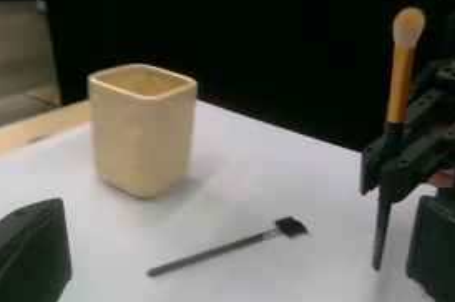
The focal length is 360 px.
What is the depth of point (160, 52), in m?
1.138
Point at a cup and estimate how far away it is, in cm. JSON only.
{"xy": [133, 141], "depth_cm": 32.4}
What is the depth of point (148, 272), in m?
0.284
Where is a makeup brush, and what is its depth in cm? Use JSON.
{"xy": [409, 22], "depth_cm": 13.9}
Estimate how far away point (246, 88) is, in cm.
101.1
